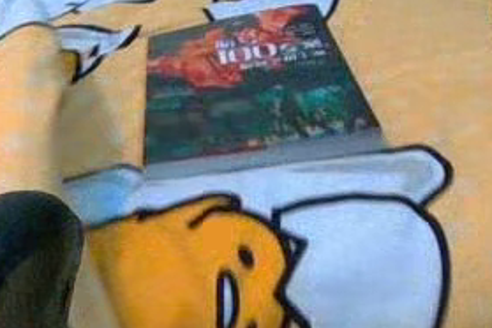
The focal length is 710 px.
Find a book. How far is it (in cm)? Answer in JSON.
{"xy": [249, 90], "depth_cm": 47.9}
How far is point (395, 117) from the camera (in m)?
0.446
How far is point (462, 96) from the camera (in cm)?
46.7
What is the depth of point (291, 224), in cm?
37.3
